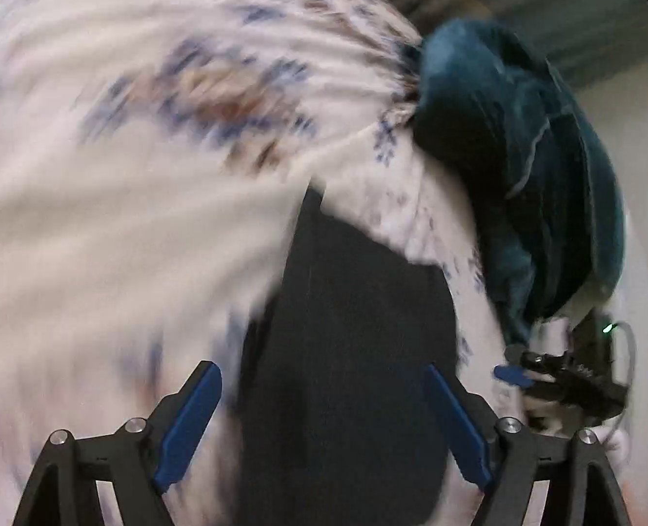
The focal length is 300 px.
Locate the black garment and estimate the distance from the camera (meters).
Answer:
(347,379), 0.234 meters

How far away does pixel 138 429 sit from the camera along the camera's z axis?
61 mm

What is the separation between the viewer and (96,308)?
0.430ft

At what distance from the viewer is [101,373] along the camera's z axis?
0.399 feet

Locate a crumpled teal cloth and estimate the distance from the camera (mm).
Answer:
(528, 169), 437 mm

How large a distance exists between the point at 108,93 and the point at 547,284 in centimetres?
75.1

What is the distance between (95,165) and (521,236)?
0.62 metres

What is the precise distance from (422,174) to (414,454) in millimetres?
393

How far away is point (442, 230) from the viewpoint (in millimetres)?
431

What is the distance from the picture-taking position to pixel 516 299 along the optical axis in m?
0.49

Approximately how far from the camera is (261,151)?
0.822 ft

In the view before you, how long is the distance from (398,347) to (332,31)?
0.50 metres

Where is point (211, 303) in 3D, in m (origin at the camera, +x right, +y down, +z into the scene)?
(-0.073, 0.026, 0.184)

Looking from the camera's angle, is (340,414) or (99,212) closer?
(99,212)

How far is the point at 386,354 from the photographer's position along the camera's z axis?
271mm

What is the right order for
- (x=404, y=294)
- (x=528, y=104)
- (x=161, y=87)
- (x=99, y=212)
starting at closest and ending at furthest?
(x=99, y=212), (x=161, y=87), (x=404, y=294), (x=528, y=104)

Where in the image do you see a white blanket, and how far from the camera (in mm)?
(90,242), 137 mm

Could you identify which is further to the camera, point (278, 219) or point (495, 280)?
point (495, 280)

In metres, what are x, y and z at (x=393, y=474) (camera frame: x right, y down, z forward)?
(0.066, 0.199, 0.226)

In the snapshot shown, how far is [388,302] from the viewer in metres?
0.30
